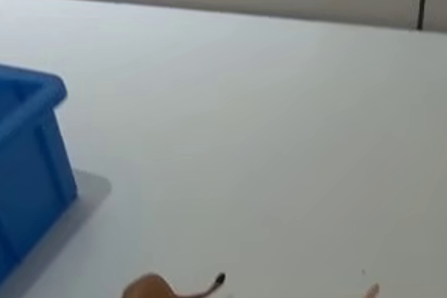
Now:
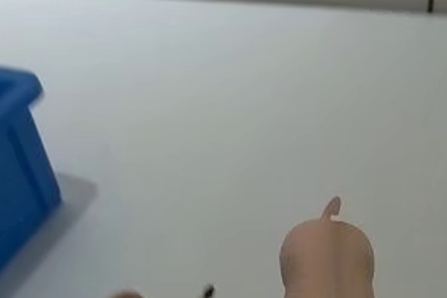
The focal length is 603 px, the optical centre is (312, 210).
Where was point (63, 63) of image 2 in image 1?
[74, 66]
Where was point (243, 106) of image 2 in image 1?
[246, 111]
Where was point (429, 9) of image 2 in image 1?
[419, 26]
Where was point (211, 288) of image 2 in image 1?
[222, 275]
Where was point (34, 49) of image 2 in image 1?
[45, 53]
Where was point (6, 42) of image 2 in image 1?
[18, 45]
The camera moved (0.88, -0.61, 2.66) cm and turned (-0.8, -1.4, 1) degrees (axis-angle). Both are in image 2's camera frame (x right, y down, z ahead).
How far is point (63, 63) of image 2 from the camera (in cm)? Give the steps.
Same point in image 1: (74, 66)
Lens distortion: small
Without the rotation = (74, 66) rotated by (0.8, 1.4, -1) degrees = (88, 62)
Parallax in x = 88 - 63 = 25 px
Pixels from centre = 88 - 312 = -224 px
Depth = (focal length * move right - pixels from centre * move ahead) / parallax = (603 * 0.88 - (-224) * 2.66) / 25 = (530.64 - (-595.84)) / 25 = 1126.48 / 25 = 45.1 cm
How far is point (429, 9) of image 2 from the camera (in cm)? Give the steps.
Same point in image 1: (419, 26)
Lens distortion: small
Without the rotation = (419, 26) rotated by (0.8, 1.4, -1) degrees = (431, 14)
Parallax in y = 14 - 9 = 5 px, too small to triangulate
Depth by eye: about 48.8 cm
